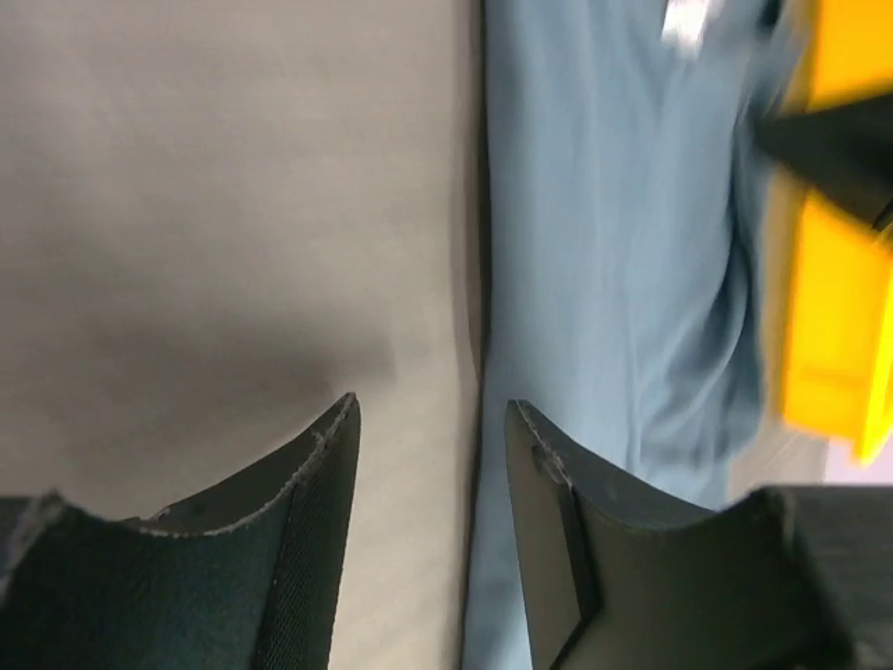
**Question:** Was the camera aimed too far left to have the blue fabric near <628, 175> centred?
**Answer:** yes

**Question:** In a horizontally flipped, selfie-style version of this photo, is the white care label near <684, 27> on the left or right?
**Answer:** left

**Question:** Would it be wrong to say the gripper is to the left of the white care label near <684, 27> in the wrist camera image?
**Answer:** no

